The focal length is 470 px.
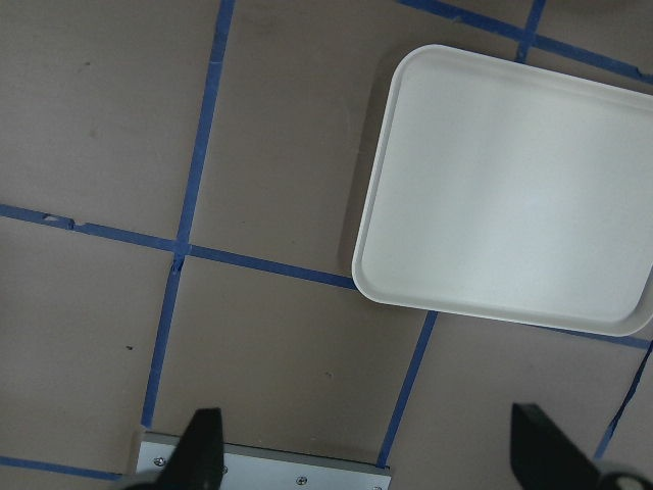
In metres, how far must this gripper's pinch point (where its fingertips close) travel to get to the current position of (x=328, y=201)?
0.267

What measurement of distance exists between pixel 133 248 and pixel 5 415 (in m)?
0.209

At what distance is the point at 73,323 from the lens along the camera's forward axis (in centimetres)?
41.7

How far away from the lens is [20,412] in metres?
0.436

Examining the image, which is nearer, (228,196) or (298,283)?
(228,196)

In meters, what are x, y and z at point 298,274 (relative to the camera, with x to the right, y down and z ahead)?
(-0.031, 0.029, 0.425)

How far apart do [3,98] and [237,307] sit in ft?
0.811

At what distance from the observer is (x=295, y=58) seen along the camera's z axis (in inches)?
14.68

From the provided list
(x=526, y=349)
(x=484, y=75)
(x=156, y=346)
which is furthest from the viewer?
(x=526, y=349)

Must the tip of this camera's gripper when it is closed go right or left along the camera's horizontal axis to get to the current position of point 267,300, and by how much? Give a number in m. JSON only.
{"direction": "left", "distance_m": 0.070}

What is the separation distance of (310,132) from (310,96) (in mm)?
28

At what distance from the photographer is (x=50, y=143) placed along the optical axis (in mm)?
372

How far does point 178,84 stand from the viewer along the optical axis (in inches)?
14.54

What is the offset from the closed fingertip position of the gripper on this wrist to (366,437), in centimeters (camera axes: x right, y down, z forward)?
(2.4, 14.0, 32.4)

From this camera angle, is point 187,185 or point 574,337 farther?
point 574,337

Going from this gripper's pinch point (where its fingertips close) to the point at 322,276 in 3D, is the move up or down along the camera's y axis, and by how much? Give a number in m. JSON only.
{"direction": "up", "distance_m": 0.029}

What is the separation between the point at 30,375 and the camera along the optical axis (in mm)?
426

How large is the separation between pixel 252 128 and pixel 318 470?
0.344 m

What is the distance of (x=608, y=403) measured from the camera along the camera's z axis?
1.653ft

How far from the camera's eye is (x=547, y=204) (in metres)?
0.429

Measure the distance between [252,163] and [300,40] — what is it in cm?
10.4

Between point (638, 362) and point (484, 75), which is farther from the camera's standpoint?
point (638, 362)

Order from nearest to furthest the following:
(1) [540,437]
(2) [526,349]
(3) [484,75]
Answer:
(1) [540,437], (3) [484,75], (2) [526,349]

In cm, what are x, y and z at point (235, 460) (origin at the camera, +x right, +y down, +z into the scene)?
(-9.6, 21.7, 46.6)

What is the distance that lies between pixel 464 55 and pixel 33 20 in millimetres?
331

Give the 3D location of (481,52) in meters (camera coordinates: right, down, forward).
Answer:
(0.122, -0.155, 0.386)

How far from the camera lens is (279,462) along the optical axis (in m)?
0.473
